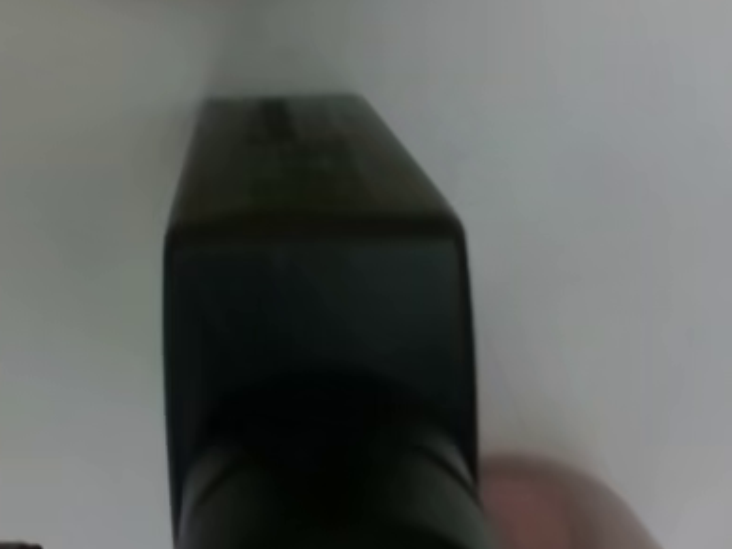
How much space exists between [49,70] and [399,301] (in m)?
0.115

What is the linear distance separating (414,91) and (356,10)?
0.059 feet

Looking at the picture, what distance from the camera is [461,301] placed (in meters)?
0.115

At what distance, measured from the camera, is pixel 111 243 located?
0.699 feet

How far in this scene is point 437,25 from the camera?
21.0cm

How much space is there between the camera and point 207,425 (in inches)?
4.39

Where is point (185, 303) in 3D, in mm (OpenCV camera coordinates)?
(-17, 3, 111)

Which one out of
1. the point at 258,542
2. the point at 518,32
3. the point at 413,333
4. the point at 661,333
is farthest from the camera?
the point at 661,333

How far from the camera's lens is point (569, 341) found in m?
0.230

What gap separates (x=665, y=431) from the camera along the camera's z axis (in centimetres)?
23.8

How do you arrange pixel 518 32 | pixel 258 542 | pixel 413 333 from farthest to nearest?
pixel 518 32 > pixel 413 333 > pixel 258 542

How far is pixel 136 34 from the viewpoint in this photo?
20.4 centimetres

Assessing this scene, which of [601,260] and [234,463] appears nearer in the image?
[234,463]

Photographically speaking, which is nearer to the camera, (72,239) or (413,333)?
(413,333)

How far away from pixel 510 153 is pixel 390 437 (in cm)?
12.4

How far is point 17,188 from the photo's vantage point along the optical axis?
8.20 inches

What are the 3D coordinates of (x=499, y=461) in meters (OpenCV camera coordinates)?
(0.027, 0.038, 0.235)

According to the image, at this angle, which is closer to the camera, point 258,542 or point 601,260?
point 258,542

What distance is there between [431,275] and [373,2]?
10.7 cm

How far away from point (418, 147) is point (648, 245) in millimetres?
50

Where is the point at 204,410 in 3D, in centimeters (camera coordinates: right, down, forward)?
(-1.6, 1.3, 11.2)

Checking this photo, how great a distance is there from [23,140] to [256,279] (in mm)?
111

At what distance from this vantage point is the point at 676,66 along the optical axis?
21.7cm
